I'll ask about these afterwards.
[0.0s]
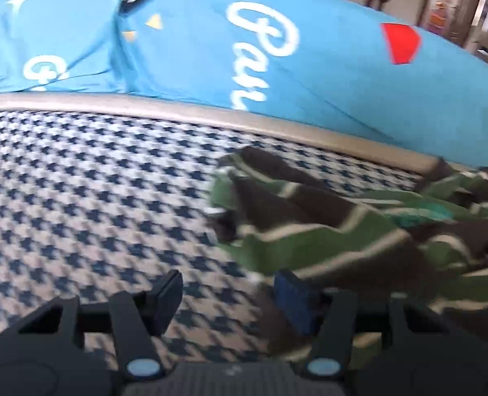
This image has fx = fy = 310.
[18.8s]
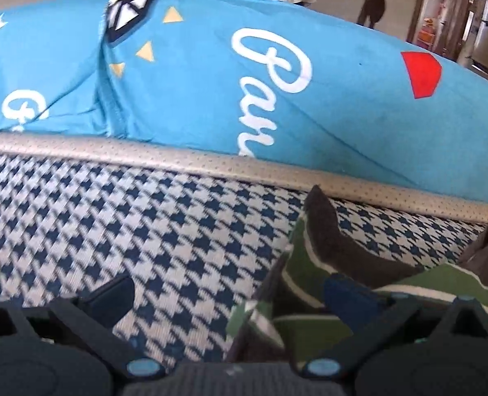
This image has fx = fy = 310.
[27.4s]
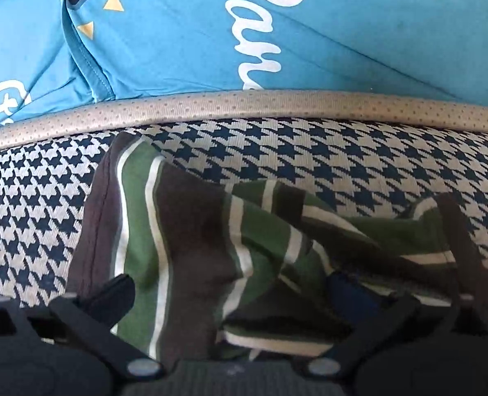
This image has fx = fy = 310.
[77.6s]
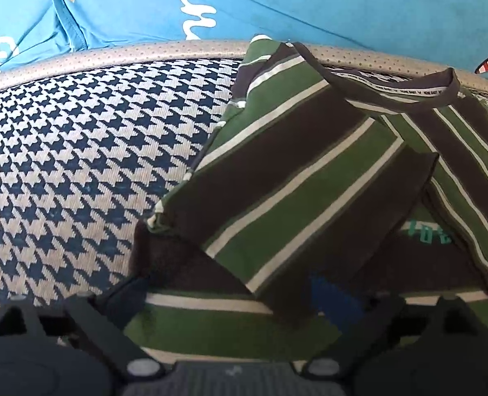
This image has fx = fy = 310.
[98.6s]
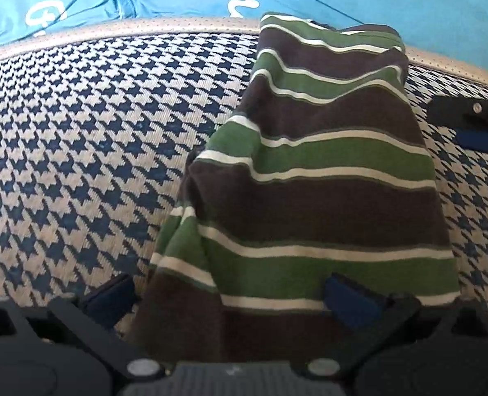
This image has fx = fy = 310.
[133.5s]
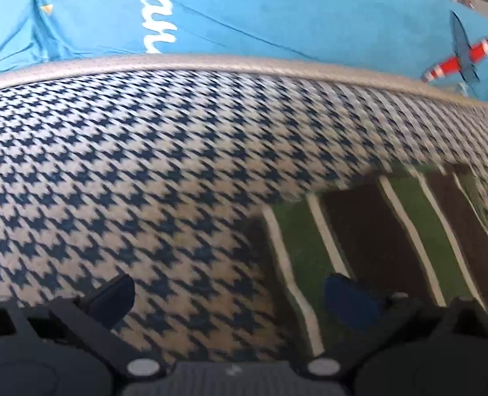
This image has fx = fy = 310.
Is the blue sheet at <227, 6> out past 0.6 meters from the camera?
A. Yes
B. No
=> B
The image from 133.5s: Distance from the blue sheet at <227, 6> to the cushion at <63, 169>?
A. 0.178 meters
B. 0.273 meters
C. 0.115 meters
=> B
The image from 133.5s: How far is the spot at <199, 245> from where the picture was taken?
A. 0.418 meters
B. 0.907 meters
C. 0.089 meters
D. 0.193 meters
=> D
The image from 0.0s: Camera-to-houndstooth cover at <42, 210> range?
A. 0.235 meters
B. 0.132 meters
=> A
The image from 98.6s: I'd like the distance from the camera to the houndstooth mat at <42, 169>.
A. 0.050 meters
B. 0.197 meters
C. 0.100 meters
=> B
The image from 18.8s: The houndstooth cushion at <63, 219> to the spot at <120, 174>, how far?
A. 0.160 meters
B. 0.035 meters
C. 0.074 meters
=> C
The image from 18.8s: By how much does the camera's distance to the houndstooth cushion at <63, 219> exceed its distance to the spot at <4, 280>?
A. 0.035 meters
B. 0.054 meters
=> B
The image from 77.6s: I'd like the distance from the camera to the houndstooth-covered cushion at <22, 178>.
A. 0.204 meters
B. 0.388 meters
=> A
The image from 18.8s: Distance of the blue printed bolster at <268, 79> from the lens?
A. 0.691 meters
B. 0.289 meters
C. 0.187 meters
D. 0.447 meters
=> B
